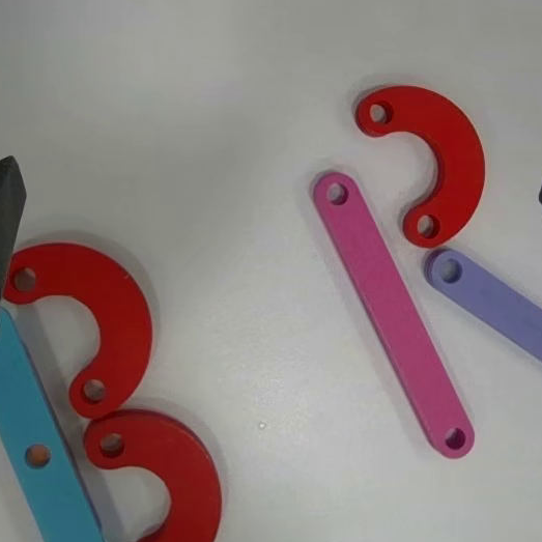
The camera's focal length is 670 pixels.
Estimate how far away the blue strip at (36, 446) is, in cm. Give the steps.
Real size ~ 2.1 cm
Endpoints: (9, 458), (61, 436)
Size in the image = sqrt((61 - 9)**2 + (458 - 436)**2) = 56 px
Distance = focal length * real size / size in the image = 670 * 2.1 / 56 = 25.1 cm
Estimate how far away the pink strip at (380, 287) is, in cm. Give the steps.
Real size ~ 13.2 cm
Endpoints: (325, 173), (462, 456)
Size in the image = sqrt((462 - 325)**2 + (456 - 173)**2) = 314 px
Distance = focal length * real size / size in the image = 670 * 13.2 / 314 = 28.2 cm
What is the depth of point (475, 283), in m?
0.279
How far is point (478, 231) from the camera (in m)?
0.286
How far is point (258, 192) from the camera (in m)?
0.273
